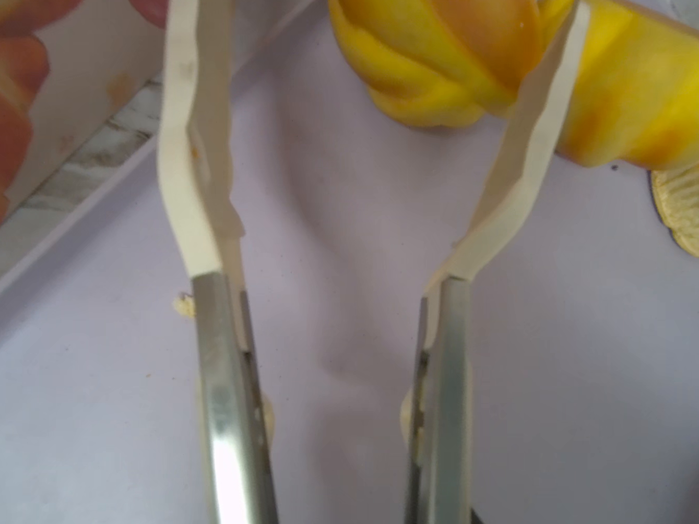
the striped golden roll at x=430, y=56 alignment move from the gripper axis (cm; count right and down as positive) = [2.5, -10.0]
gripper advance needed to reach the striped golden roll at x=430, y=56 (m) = 0.058
